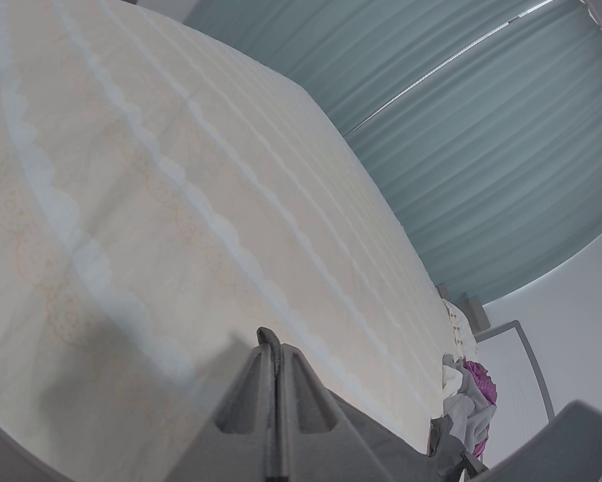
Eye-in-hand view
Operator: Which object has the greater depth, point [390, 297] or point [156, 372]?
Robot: point [390, 297]
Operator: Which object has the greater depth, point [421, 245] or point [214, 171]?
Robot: point [421, 245]
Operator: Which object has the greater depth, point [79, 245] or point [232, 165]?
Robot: point [232, 165]
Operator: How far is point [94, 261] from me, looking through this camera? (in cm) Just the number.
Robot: 6.9
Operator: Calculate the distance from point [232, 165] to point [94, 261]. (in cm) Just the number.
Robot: 14.0
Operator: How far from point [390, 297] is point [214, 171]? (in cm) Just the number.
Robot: 34.3
